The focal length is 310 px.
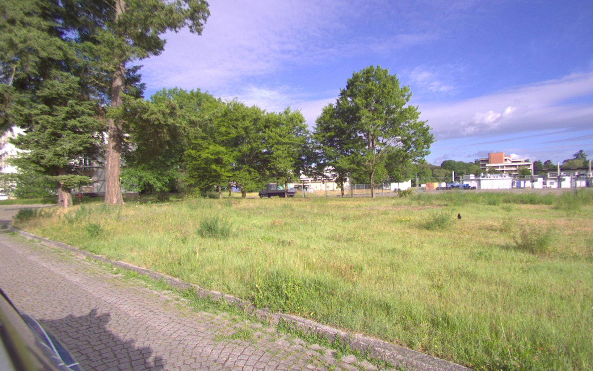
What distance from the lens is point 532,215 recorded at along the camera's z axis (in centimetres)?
1257

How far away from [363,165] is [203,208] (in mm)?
16891

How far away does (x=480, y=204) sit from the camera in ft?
57.6

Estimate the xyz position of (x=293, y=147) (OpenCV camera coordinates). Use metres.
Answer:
(0.15, -3.81, 32.22)

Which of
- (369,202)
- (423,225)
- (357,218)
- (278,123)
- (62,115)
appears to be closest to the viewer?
(423,225)

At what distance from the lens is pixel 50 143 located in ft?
60.5

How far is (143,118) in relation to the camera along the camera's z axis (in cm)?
1697

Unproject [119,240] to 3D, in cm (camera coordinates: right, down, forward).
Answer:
(-438, 138, 784)

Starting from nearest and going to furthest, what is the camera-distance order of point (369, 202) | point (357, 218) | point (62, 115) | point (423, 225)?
point (423, 225)
point (357, 218)
point (62, 115)
point (369, 202)

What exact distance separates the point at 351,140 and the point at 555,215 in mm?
17934

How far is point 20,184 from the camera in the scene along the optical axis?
3995 centimetres

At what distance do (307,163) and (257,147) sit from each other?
5967mm

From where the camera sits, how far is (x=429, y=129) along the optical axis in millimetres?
24184

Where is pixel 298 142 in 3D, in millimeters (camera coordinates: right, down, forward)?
(693, -4092, 31331)

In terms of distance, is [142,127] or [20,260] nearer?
[20,260]

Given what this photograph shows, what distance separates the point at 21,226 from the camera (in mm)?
13553

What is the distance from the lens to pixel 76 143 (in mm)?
17847

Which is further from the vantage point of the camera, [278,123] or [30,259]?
[278,123]

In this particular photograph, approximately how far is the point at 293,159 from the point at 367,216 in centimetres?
2029

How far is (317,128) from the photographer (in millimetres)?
31005

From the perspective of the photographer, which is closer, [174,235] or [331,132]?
[174,235]

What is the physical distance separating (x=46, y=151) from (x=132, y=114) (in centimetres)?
571

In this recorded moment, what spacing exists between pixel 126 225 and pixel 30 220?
7.74 metres
